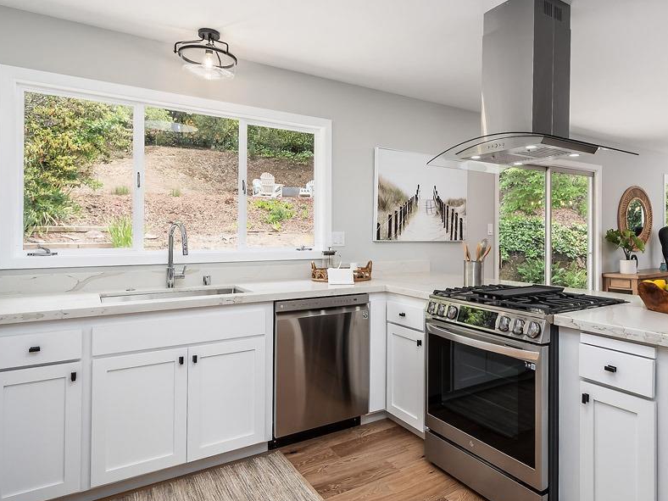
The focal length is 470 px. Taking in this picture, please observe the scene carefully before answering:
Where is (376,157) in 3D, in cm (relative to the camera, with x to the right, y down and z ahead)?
(36, -74, 374)

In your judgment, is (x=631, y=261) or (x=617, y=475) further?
(x=631, y=261)

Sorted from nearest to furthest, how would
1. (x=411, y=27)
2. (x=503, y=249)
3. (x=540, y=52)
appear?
(x=540, y=52) → (x=411, y=27) → (x=503, y=249)

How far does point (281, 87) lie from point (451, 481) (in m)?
2.76

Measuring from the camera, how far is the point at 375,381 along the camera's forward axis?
2970 millimetres

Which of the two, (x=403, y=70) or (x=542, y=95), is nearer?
(x=542, y=95)

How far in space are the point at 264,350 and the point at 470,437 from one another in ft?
3.89

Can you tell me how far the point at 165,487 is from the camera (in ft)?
7.95

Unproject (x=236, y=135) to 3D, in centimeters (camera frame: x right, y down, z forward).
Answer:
(-64, -79, 338)

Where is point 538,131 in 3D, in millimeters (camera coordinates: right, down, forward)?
(974, -563, 2125)

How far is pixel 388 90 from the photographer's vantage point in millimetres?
3782

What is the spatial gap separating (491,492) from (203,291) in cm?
198

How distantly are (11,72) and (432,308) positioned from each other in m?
2.52

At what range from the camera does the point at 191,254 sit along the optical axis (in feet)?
10.4

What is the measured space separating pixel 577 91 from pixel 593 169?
6.63ft

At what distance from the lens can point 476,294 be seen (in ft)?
7.42

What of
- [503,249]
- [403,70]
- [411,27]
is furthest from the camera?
[503,249]

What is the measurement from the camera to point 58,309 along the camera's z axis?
2.18 m

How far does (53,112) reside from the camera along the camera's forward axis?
292 centimetres

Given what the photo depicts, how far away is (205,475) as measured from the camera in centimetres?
253

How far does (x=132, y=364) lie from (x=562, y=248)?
14.9 feet

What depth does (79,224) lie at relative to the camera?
9.72 feet

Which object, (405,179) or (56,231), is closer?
(56,231)
